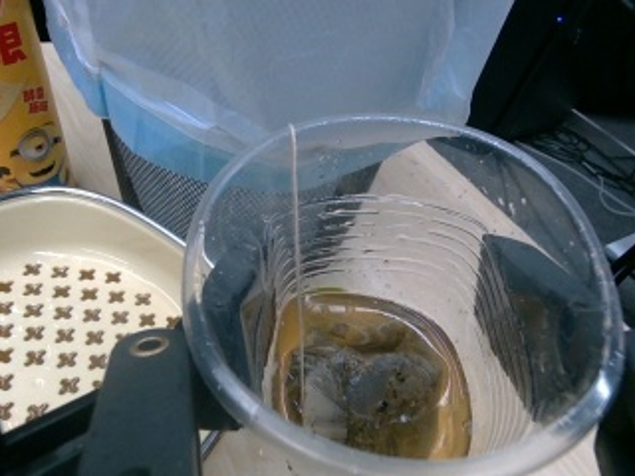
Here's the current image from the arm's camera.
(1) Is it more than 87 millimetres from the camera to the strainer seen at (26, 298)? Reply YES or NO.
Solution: YES
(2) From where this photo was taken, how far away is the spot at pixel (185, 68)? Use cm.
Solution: 17.9 centimetres
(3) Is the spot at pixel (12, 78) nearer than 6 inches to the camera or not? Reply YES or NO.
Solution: NO
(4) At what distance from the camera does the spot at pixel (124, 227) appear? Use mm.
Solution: 200 millimetres
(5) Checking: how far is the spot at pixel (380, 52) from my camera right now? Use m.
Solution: 0.173 metres
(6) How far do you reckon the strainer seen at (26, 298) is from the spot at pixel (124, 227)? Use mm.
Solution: 48 millimetres
